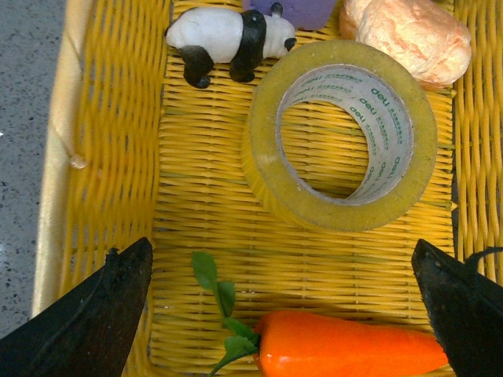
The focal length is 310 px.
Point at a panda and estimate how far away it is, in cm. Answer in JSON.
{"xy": [208, 35], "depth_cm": 17.9}
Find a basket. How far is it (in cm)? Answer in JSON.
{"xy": [144, 161], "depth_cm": 19.0}
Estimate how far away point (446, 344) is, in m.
0.086
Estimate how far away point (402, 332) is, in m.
0.196
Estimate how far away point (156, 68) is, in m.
0.204
